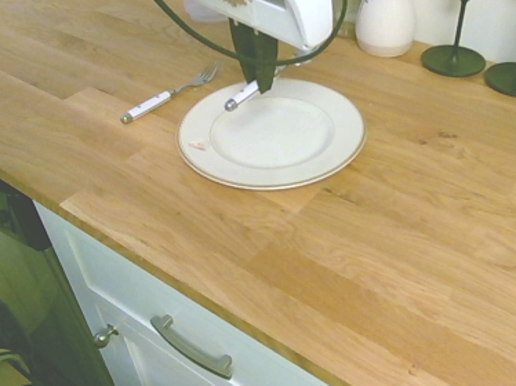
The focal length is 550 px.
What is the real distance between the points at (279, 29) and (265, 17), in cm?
2.0
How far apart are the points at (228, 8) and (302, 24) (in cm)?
12.0
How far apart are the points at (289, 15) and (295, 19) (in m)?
0.01
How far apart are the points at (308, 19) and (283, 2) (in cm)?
3.5
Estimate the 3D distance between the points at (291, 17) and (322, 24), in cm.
2.9
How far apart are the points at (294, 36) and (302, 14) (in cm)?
3.6
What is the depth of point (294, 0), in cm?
48.3
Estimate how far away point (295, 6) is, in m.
0.49
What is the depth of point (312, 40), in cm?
51.0
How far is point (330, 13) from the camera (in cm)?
51.2
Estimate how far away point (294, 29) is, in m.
0.52
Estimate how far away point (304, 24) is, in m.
0.50
